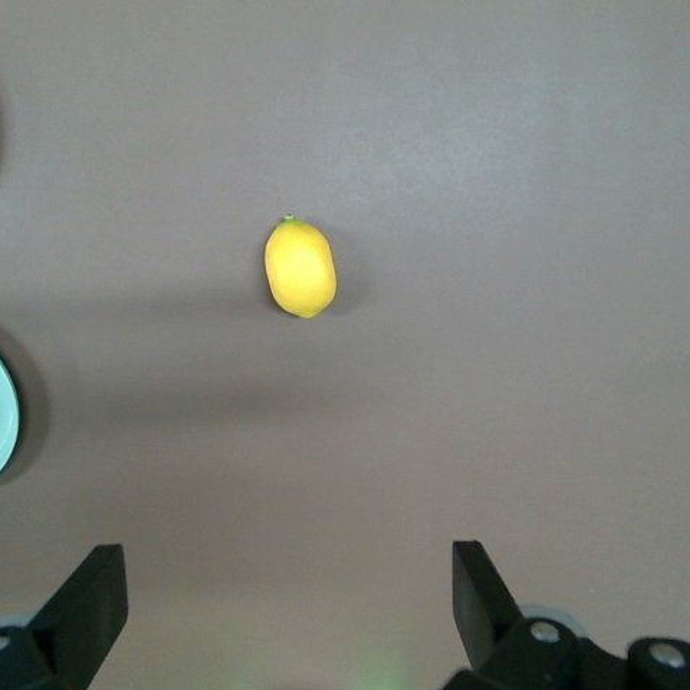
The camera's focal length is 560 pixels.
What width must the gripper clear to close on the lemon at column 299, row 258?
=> That'd be about 2.2 in.
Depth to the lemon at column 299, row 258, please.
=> Approximately 18.5 in.
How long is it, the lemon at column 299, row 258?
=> Maybe 3.6 in.
